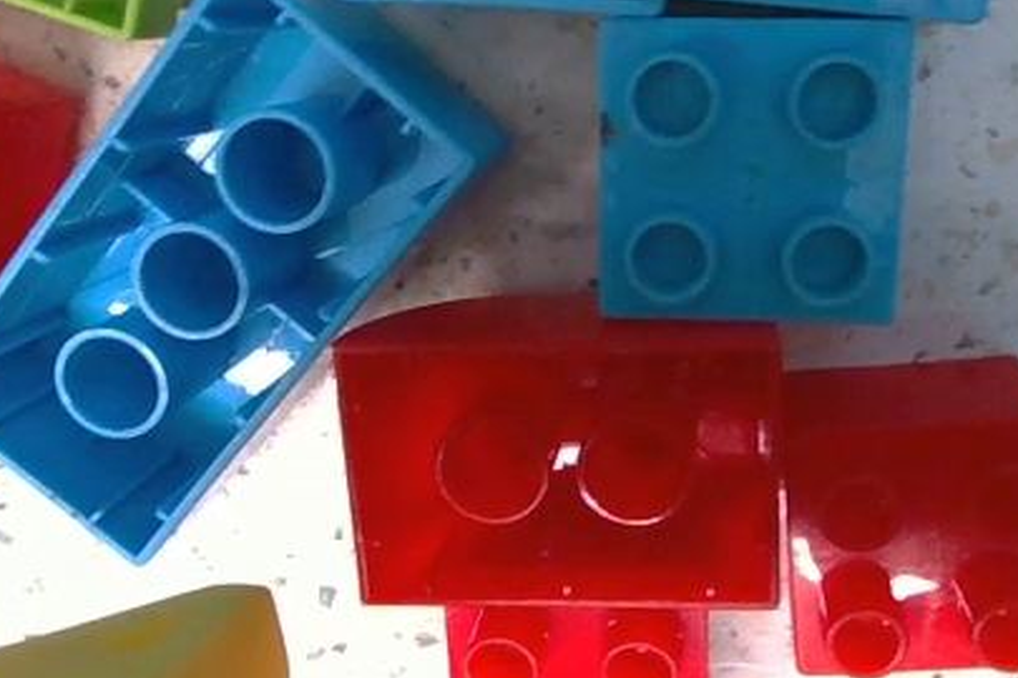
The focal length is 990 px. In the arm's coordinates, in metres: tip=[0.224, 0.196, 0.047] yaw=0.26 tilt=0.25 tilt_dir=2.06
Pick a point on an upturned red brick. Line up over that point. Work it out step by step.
Upturned red brick: pixel (561, 448)
Where the gripper would land: (674, 544)
Gap right in the image ≈ -0.012 m
Gap up in the image ≈ 0.012 m
Image right, in the arm's axes = (cos(yaw), sin(yaw)) = (cos(0.26), sin(0.26)) = (0.966, 0.257)
Image up, in the arm's axes = (-sin(yaw), cos(yaw)) = (-0.257, 0.966)
Move = gap right × image right + gap up × image up = -0.012 × (0.966, 0.257) + 0.012 × (-0.257, 0.966) = (-0.015, 0.009) m
Target = tip + move = (0.224, 0.196) + (-0.015, 0.009) = (0.209, 0.205) m
Length of the move = √((-0.015)² + 0.009²) = 0.017 m
Lined up already (within 0.02 m)? 0.017 < 0.02, so yes
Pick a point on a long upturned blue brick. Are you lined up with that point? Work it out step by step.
Long upturned blue brick: pixel (197, 247)
Where the gripper would land: (674, 544)
Gap right in the image ≈ -0.054 m
Gap up in the image ≈ 0.033 m
Image right, in the arm's axes = (cos(yaw), sin(yaw)) = (cos(0.26), sin(0.26)) = (0.966, 0.257)
Image up, in the arm's axes = (-sin(yaw), cos(yaw)) = (-0.257, 0.966)
Move = gap right × image right + gap up × image up = -0.054 × (0.966, 0.257) + 0.033 × (-0.257, 0.966) = (-0.061, 0.018) m
Target = tip + move = (0.224, 0.196) + (-0.061, 0.018) = (0.163, 0.214) m
Length of the move = √((-0.061)² + 0.018²) = 0.064 m
Lined up (within 0.02 m)? 0.064 ≥ 0.02, so no
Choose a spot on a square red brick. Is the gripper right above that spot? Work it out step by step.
Square red brick: pixel (928, 508)
Where the gripper would land: (674, 544)
Gap right in the image ≈ 0.028 m
Gap up in the image ≈ 0.005 m
Image right, in the arm's axes = (cos(yaw), sin(yaw)) = (cos(0.26), sin(0.26)) = (0.966, 0.257)
Image up, in the arm's axes = (-sin(yaw), cos(yaw)) = (-0.257, 0.966)
Move = gap right × image right + gap up × image up = 0.028 × (0.966, 0.257) + 0.005 × (-0.257, 0.966) = (0.026, 0.012) m
Target = tip + move = (0.224, 0.196) + (0.026, 0.012) = (0.250, 0.208) m
Length of the move = √(0.026² + 0.012²) = 0.029 m
Lined up (within 0.02 m)? 0.029 ≥ 0.02, so no
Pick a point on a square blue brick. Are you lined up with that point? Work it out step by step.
Square blue brick: pixel (755, 172)
Where the gripper would land: (674, 544)
Gap right in the image ≈ 0.009 m
Gap up in the image ≈ 0.042 m
Image right, in the arm's axes = (cos(yaw), sin(yaw)) = (cos(0.26), sin(0.26)) = (0.966, 0.257)
Image up, in the arm's axes = (-sin(yaw), cos(yaw)) = (-0.257, 0.966)
Move = gap right × image right + gap up × image up = 0.009 × (0.966, 0.257) + 0.042 × (-0.257, 0.966) = (-0.002, 0.043) m
Target = tip + move = (0.224, 0.196) + (-0.002, 0.043) = (0.222, 0.239) m
Length of the move = √((-0.002)² + 0.043²) = 0.043 m
Lined up (within 0.02 m)? 0.043 ≥ 0.02, so no
